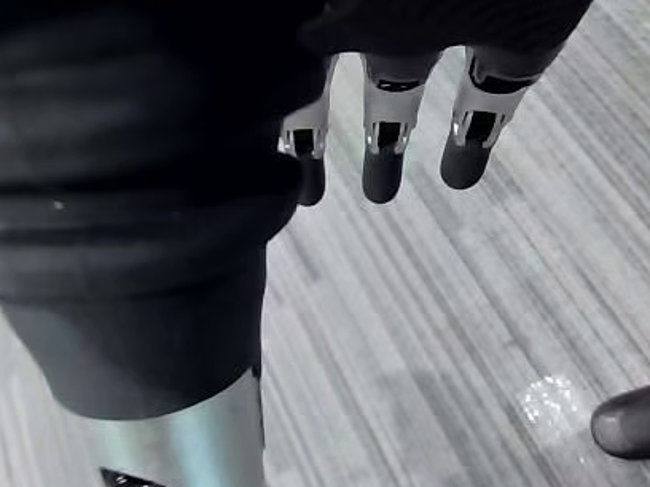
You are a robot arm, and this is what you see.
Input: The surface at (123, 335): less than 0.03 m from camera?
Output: No.
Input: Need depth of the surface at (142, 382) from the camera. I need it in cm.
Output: That's 5.3 cm.
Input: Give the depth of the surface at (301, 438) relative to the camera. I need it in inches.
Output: Maybe 26.2 in.
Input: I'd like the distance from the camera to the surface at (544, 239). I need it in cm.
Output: Its depth is about 61.9 cm.
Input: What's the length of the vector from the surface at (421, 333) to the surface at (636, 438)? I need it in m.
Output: My estimate is 0.258 m.
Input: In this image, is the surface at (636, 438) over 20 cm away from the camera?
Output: Yes.
